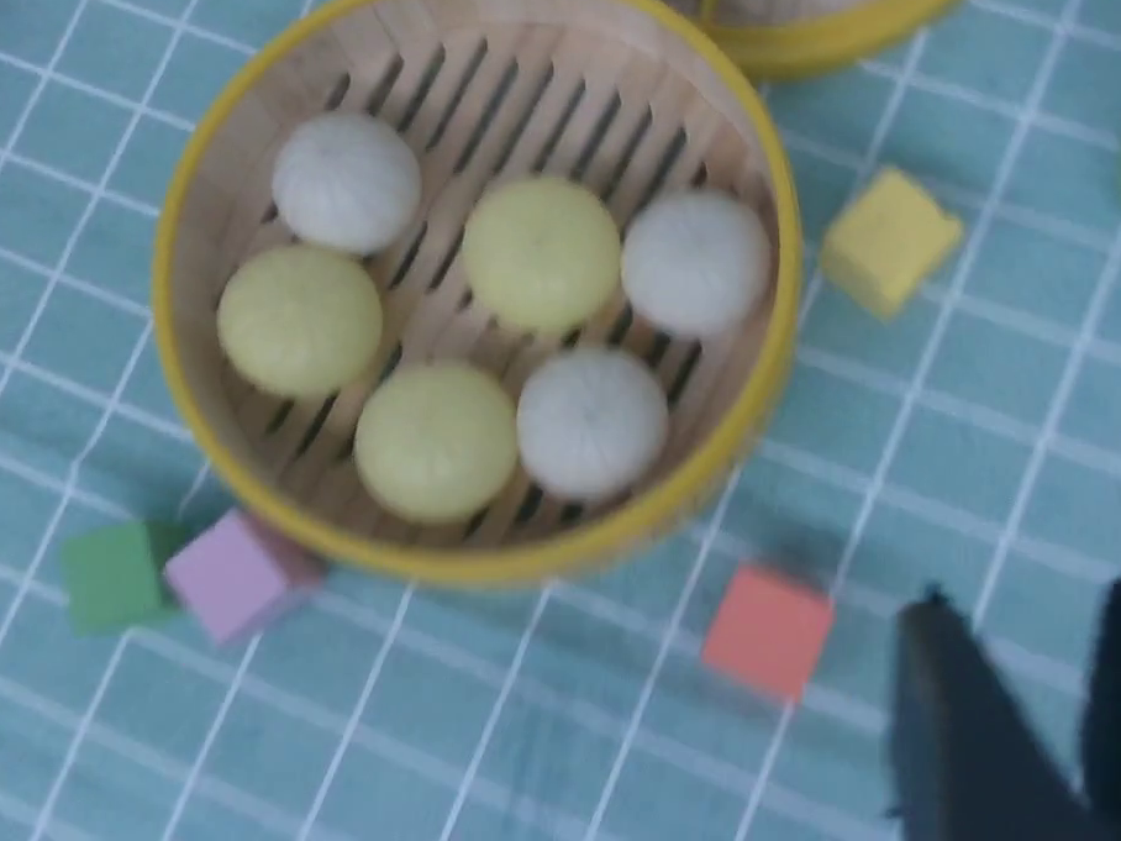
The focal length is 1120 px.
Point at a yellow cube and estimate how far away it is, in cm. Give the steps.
Position in the image: (891, 237)
Edge pixels: (845, 291), (928, 195)
Apparent size = √((928 - 845)² + (291 - 195)²) = 127 px
Actual size ≈ 4.4 cm
Depth = focal length × actual size / apparent size = 1120 × 4.4 / 127 = 38.8 cm
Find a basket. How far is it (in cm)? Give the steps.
Position in the image: (530, 67)
Edge pixels: (153, 272), (801, 272)
Apparent size = 801 - 153 = 648 px
Actual size ≈ 22.8 cm
Depth = focal length × actual size / apparent size = 1120 × 22.8 / 648 = 39.4 cm
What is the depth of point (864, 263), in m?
0.39
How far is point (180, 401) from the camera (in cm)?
39.2
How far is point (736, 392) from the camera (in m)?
0.39
